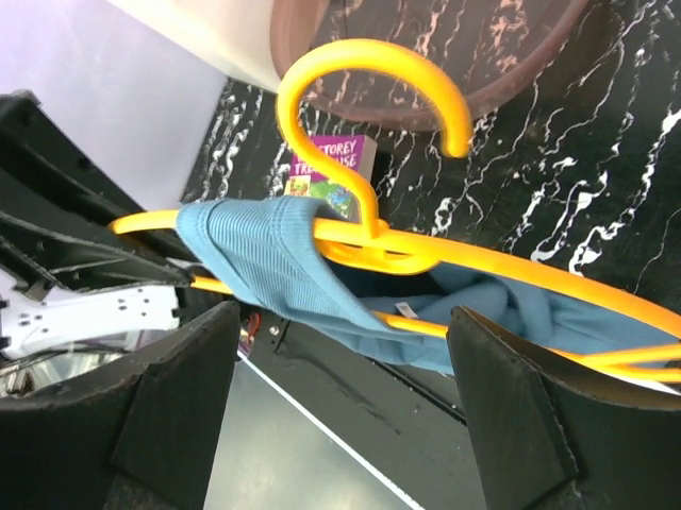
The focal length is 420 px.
From this vantage point, how far off is the spot at (347, 383)? In metres, please. No need to be exact. Leave out the unit.
0.58
Find the distance between the spot at (59, 303) and the spot at (143, 181). In metres, please. No need to be exact. Leave out the unit.
0.35
The spot at (449, 407) and the spot at (29, 224): distance? In metres, please. No need to be exact. Leave out the unit.
0.46
Need depth of the spot at (29, 224) from the camera. In metres, please. No need to be exact. Leave out the unit.
0.20
